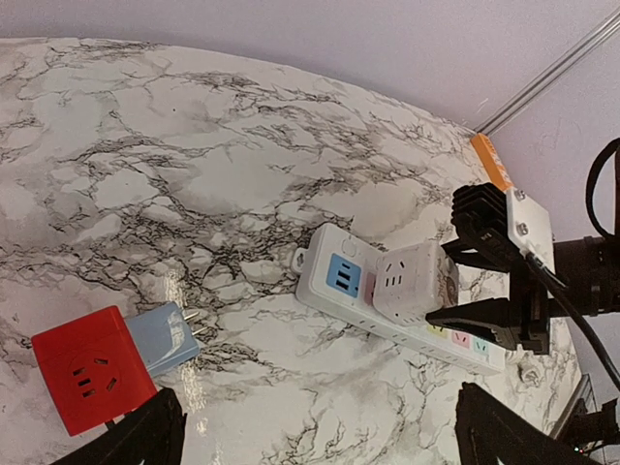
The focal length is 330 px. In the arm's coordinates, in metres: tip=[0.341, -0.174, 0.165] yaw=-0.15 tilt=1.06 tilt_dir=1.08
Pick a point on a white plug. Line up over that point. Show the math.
White plug: at (417, 285)
Going straight down, the gripper lands at: (210, 407)
Error right in the picture ~ 0.129 m
Error up in the picture ~ 0.092 m
Picture right, in the arm's axes = (cos(yaw), sin(yaw)) = (cos(-0.15), sin(-0.15)) = (0.989, -0.149)
Picture up, in the arm's axes = (-sin(yaw), cos(yaw)) = (0.149, 0.989)
Move = error right * picture right + error up * picture up = 0.129 * (0.989, -0.149) + 0.092 * (0.149, 0.989) = (0.141, 0.072) m
New position = tip + move = (0.341, -0.174) + (0.141, 0.072) = (0.482, -0.102) m
Distance to move = sqrt(0.141**2 + 0.072**2) = 0.158 m
Lined up before moving (within 0.02 m)? 0.158 >= 0.02, so no
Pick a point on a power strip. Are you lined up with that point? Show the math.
Power strip: at (336, 268)
Going straight down, the gripper lands at: (210, 407)
Error right in the picture ~ 0.094 m
Error up in the picture ~ 0.125 m
Picture right, in the arm's axes = (cos(yaw), sin(yaw)) = (cos(-0.15), sin(-0.15)) = (0.989, -0.149)
Picture up, in the arm's axes = (-sin(yaw), cos(yaw)) = (0.149, 0.989)
Move = error right * picture right + error up * picture up = 0.094 * (0.989, -0.149) + 0.125 * (0.149, 0.989) = (0.112, 0.110) m
New position = tip + move = (0.341, -0.174) + (0.112, 0.110) = (0.453, -0.064) m
Distance to move = sqrt(0.112**2 + 0.110**2) = 0.157 m
Lined up (within 0.02 m)? 0.157 >= 0.02, so no
